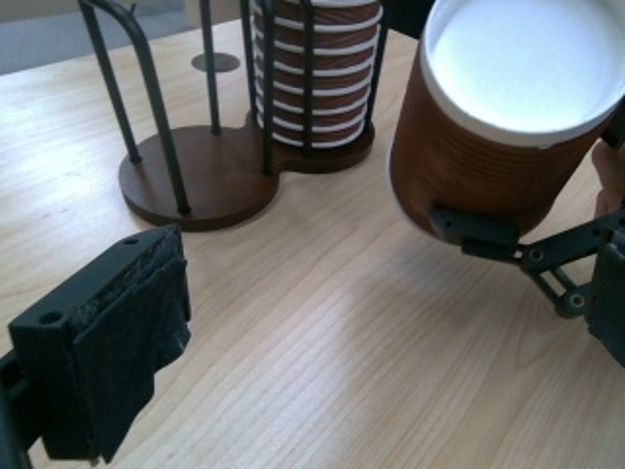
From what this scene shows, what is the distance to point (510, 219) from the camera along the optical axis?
0.564ft

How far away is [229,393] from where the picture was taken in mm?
202

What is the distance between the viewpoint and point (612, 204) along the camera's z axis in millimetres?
200

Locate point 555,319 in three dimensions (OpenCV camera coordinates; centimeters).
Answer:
(14.4, 5.0, 24.0)

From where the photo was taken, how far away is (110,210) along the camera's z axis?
28.5cm

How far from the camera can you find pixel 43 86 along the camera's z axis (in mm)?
391

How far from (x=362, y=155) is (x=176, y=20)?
232.8 centimetres

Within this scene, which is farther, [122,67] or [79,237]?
[122,67]

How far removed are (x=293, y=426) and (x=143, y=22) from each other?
2487 mm

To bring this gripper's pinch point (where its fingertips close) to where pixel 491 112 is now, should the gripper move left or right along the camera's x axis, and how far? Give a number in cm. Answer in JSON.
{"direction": "right", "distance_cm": 3.8}

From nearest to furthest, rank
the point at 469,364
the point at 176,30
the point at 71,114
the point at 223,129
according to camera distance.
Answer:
the point at 469,364
the point at 223,129
the point at 71,114
the point at 176,30

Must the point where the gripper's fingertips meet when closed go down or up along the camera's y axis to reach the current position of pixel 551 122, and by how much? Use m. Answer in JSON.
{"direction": "up", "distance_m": 0.037}

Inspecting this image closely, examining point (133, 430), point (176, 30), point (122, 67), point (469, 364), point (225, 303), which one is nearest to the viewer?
point (133, 430)

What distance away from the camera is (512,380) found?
212mm

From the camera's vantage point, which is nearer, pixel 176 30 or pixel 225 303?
pixel 225 303

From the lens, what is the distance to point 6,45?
1.742 m

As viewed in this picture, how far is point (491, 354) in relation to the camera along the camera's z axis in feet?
0.731

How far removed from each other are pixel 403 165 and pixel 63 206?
0.735 feet

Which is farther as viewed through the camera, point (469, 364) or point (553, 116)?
point (469, 364)

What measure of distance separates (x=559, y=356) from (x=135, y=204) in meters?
0.266

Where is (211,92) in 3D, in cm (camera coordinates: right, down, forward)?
(-7.2, -10.3, 31.3)

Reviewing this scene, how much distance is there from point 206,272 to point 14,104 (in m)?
0.252

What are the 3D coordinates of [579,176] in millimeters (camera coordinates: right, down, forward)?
(229, -49, 346)

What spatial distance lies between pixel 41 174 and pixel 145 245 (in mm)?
277

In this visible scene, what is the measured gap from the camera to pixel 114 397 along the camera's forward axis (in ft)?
0.231

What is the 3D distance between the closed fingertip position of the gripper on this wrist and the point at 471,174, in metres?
0.063

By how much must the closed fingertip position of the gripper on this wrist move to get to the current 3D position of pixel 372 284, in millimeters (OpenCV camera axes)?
(18, 28, 142)
